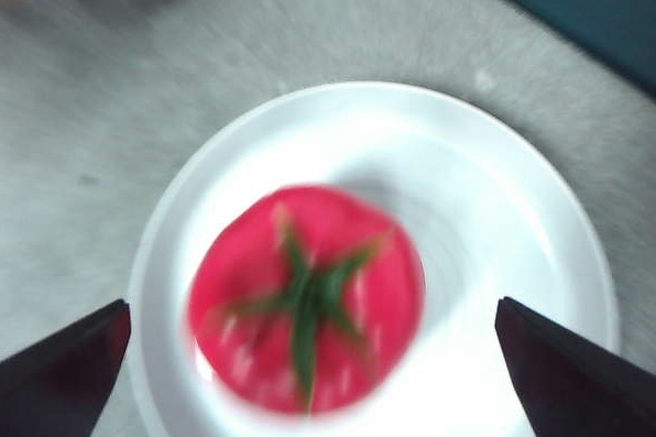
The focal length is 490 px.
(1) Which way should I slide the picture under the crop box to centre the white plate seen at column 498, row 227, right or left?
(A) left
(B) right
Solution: A
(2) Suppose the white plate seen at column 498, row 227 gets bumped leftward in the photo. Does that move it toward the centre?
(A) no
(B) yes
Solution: B
